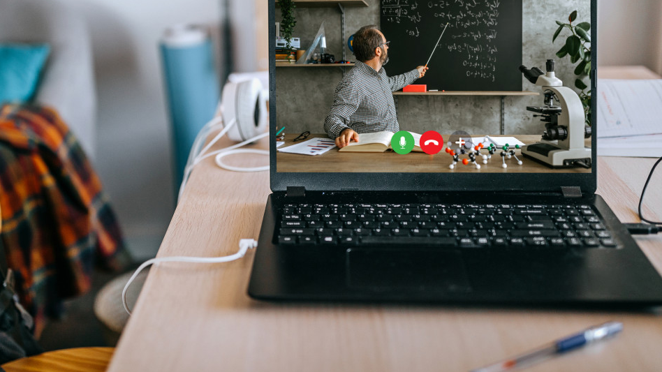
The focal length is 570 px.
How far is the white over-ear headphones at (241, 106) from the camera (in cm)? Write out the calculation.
Edges: (244, 73), (244, 140)
Actual size ≈ 10.8 cm
Apparent size = 140 − 73 = 67 px
Depth = focal length × actual size ÷ apparent size = 570 × 10.8 ÷ 67 = 91.9 cm
